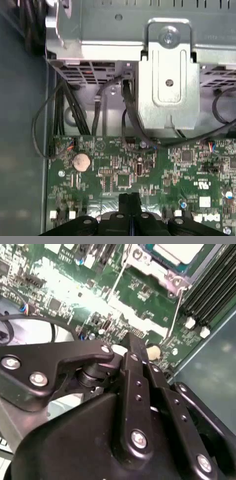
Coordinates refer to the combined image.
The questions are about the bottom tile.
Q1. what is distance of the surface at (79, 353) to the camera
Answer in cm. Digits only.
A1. 9.8

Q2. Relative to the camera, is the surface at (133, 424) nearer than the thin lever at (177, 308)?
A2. Yes

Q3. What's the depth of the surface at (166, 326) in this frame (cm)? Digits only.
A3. 21.8

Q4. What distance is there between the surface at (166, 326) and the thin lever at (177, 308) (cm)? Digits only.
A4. 2.2

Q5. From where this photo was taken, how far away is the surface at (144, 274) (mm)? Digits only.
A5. 187

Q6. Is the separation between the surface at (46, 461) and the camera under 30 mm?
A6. No

